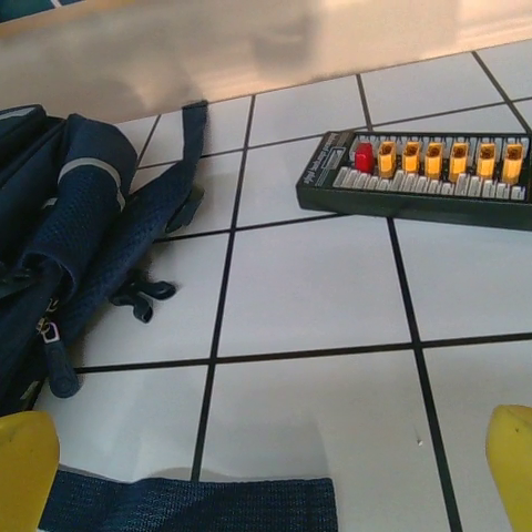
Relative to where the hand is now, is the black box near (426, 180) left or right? From what I can see, right.
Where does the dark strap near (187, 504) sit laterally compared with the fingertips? That's 3.1 centimetres to the left.
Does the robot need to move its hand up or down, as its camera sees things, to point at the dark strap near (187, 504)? Camera frame says down.
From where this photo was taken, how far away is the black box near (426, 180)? It's roughly 25.6 centimetres from the lens.
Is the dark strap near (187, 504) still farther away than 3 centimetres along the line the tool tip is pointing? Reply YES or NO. YES
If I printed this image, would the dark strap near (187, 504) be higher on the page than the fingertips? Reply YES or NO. NO.
